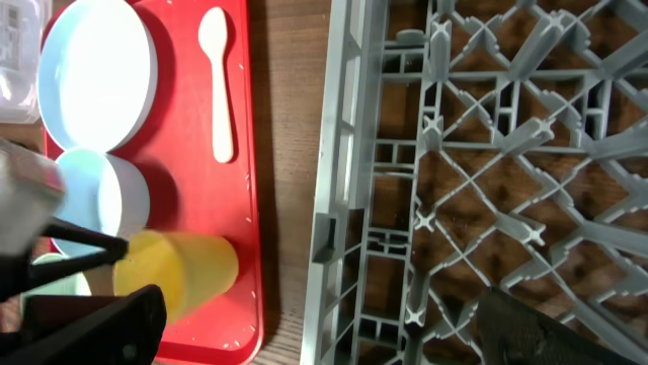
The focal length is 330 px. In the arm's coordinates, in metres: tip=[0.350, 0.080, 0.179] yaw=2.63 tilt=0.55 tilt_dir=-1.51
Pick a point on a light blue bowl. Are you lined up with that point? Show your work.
Light blue bowl: at (101, 198)
Spot straight below the gripper: (390, 232)
Offset right in the picture: about -0.337 m
Offset up in the picture: about 0.022 m
Picture right, in the arm's axes = (cos(yaw), sin(yaw)) = (cos(2.63), sin(2.63)) = (-0.872, 0.490)
Picture up, in the arm's axes = (-sin(yaw), cos(yaw)) = (-0.490, -0.872)
Move = offset right * picture right + offset up * picture up = -0.337 * (-0.872, 0.490) + 0.022 * (-0.490, -0.872) = (0.283, -0.184) m
New position = tip + move = (0.350, 0.080) + (0.283, -0.184) = (0.633, -0.104) m
Distance to move = sqrt(0.283^2 + (-0.184)^2) = 0.338 m
Lined up (within 0.02 m)? 0.338 >= 0.02, so no
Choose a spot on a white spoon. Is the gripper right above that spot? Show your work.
White spoon: at (219, 86)
Spot straight below the gripper: (390, 232)
Offset right in the picture: about -0.170 m
Offset up in the picture: about 0.136 m
Picture right, in the arm's axes = (cos(yaw), sin(yaw)) = (cos(2.63), sin(2.63)) = (-0.872, 0.490)
Picture up, in the arm's axes = (-sin(yaw), cos(yaw)) = (-0.490, -0.872)
Move = offset right * picture right + offset up * picture up = -0.170 * (-0.872, 0.490) + 0.136 * (-0.490, -0.872) = (0.082, -0.202) m
New position = tip + move = (0.350, 0.080) + (0.082, -0.202) = (0.432, -0.122) m
Distance to move = sqrt(0.082^2 + (-0.202)^2) = 0.218 m
Lined up (within 0.02 m)? 0.218 >= 0.02, so no
